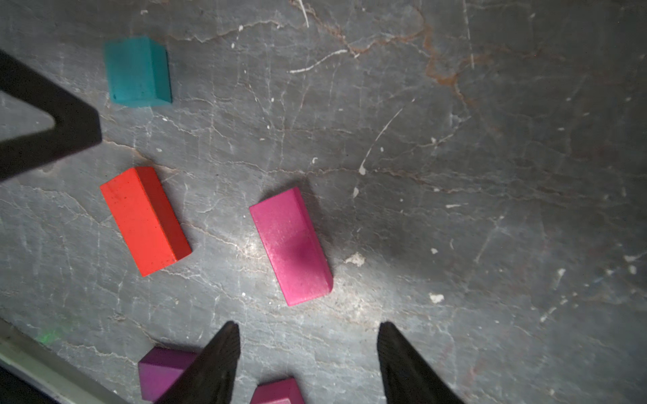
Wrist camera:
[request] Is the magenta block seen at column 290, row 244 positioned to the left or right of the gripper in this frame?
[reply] Left
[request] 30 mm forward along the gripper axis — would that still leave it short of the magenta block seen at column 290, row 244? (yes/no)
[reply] Yes
